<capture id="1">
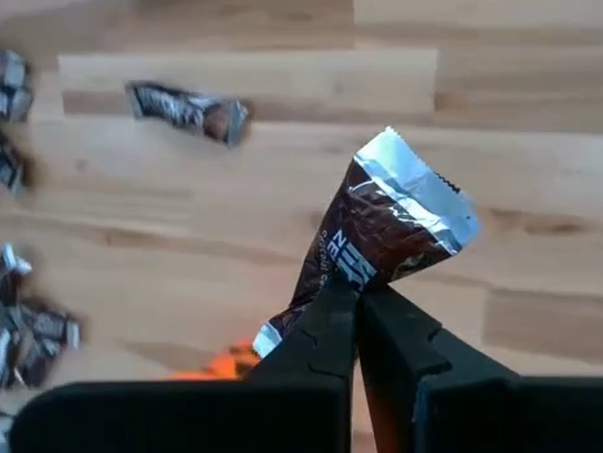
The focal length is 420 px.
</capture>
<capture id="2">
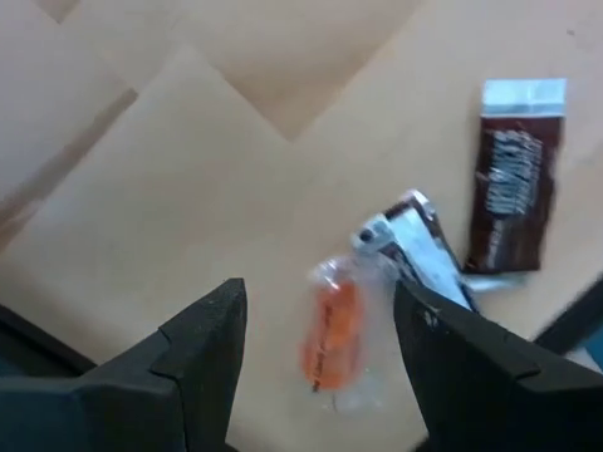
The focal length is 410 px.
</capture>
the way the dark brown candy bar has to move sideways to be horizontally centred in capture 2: left.
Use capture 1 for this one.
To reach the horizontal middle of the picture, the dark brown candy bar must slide right.
